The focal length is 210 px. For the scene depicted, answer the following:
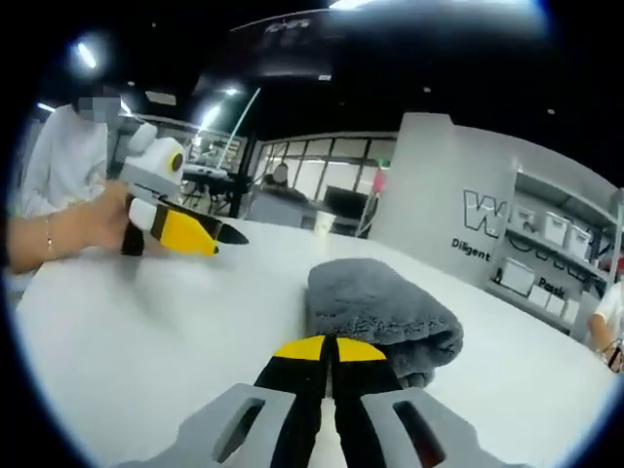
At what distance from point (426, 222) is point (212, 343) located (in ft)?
8.853

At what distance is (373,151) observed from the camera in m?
3.659

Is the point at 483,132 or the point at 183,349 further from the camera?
the point at 483,132

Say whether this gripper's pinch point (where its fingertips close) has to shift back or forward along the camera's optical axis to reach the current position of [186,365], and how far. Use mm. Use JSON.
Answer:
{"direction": "back", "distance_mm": 24}

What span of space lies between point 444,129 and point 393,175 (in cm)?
106.6

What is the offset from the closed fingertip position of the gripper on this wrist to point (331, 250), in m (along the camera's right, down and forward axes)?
(0.014, -0.035, 0.461)

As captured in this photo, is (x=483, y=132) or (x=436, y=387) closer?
(x=436, y=387)

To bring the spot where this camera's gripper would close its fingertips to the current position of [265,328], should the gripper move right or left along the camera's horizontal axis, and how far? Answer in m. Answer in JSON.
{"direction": "left", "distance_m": 0.067}

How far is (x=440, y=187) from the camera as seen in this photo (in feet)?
7.506

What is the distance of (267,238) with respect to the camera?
0.506m

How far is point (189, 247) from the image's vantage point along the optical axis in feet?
0.466

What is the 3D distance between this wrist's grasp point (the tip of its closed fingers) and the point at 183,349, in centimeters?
12.1

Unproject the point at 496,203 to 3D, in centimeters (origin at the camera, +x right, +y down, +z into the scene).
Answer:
(207.9, -47.8, 178.6)

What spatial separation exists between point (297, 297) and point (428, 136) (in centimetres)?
300.3

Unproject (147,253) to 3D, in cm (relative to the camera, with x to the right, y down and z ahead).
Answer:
(-25.4, 1.4, 21.7)

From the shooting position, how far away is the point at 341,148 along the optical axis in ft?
13.946

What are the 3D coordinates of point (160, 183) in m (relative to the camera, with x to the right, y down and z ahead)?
(-0.185, -0.067, 0.172)

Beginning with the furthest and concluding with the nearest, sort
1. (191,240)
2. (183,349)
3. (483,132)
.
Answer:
1. (483,132)
2. (191,240)
3. (183,349)

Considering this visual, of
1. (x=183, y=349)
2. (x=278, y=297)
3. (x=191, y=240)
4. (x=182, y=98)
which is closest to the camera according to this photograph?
(x=183, y=349)

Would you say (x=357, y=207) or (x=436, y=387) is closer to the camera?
(x=436, y=387)

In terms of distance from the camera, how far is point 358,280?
206 millimetres

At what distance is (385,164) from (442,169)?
4.515 feet

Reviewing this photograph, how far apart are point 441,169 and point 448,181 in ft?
0.624

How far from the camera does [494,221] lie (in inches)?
71.01

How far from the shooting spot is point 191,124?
355.1 centimetres

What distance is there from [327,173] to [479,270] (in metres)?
3.667

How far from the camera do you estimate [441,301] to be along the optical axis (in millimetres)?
408
